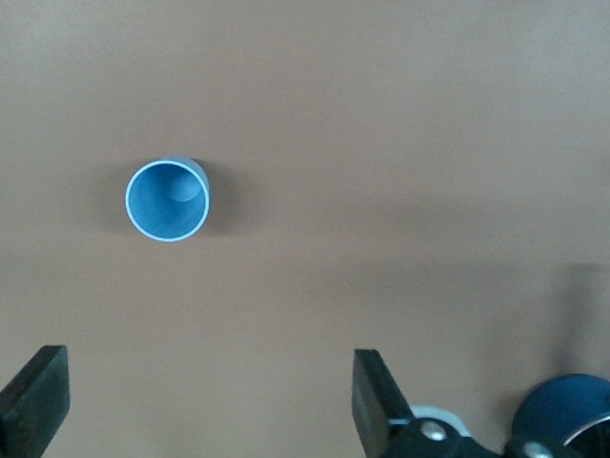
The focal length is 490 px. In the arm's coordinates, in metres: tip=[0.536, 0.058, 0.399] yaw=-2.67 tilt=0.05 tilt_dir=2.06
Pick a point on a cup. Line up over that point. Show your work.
Cup: at (169, 200)
Spot straight below the gripper: (233, 177)
Error right in the image ~ -0.074 m
Error up in the image ~ -0.023 m
Image right, in the arm's axes = (cos(yaw), sin(yaw)) = (cos(-2.67), sin(-2.67)) = (-0.891, -0.454)
Image up, in the arm's axes = (-sin(yaw), cos(yaw)) = (0.454, -0.891)
Move = error right * image right + error up * image up = -0.074 * (-0.891, -0.454) + (-0.023) * (0.454, -0.891) = (0.055, 0.054) m
New position = tip + move = (0.536, 0.058) + (0.055, 0.054) = (0.591, 0.112) m
Length of the move = sqrt(0.055**2 + 0.054**2) = 0.077 m
Lined up already (within 0.02 m)? 0.077 >= 0.02, so no
